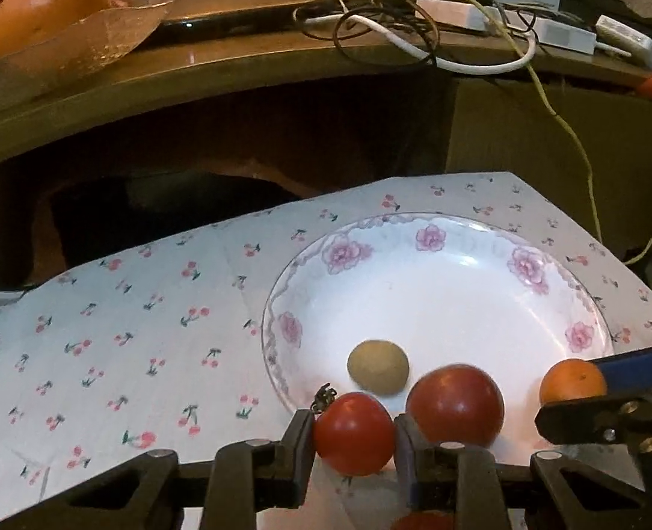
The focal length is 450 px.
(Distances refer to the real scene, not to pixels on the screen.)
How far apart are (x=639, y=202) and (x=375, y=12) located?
0.431 m

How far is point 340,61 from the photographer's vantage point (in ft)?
0.961

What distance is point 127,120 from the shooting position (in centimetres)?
37.4

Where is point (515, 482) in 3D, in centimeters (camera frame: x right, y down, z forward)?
(4.1, 4.7, 8.3)

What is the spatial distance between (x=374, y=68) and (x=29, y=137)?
23.8 centimetres

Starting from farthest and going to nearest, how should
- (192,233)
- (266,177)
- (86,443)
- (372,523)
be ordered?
(266,177) > (192,233) > (86,443) > (372,523)

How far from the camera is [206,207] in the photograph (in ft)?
1.329

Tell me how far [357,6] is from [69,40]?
291mm

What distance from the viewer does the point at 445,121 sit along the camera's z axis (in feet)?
1.237

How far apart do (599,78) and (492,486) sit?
486 millimetres

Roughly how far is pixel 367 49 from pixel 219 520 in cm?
30.9

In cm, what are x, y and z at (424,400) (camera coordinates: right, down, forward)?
(4.0, 5.5, 17.4)

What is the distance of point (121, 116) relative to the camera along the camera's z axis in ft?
0.832

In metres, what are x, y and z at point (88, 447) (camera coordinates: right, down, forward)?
(-0.125, 0.090, 0.194)

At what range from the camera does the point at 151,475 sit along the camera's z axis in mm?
81

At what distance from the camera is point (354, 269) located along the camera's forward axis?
0.272 m

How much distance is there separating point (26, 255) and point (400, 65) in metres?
0.333

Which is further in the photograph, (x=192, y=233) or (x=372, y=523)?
(x=192, y=233)

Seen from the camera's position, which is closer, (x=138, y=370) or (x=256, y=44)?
(x=138, y=370)

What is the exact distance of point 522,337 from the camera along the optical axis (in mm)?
238

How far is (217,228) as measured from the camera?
0.334 m

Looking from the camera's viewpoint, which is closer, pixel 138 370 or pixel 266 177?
pixel 138 370

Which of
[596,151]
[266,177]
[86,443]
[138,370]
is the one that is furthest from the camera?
[596,151]
